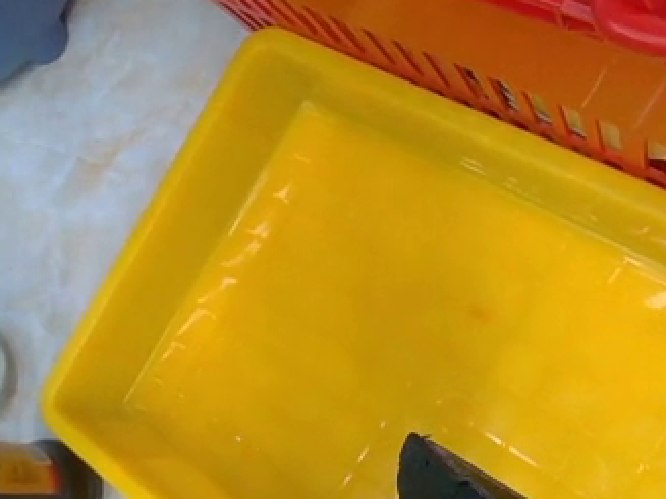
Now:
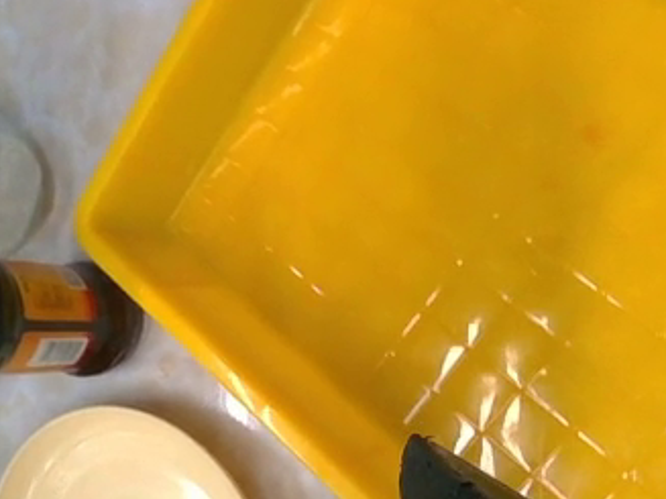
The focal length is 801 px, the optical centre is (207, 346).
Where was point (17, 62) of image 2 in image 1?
out of view
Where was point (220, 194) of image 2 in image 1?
[170, 374]
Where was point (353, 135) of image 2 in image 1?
[282, 319]
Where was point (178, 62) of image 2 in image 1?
[129, 264]
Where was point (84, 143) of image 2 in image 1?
[45, 333]
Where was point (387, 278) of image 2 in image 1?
[321, 441]
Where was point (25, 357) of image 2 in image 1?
out of view
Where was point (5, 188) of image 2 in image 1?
out of view
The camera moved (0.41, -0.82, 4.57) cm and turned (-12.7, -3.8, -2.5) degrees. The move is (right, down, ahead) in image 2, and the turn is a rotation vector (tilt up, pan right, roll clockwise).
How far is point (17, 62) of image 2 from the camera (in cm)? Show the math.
Match in image 1: out of view, so can't triangulate
Estimated depth ≈ 51.0 cm
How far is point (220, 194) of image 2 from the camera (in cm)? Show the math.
Match in image 1: (170, 374)
Lens distortion: small
Without the rotation = (170, 374) rotated by (12.7, 3.8, 2.5) degrees = (226, 194)
Shift in x = 226 - 220 = 6 px, too small to triangulate
Estimated depth ≈ 42.8 cm
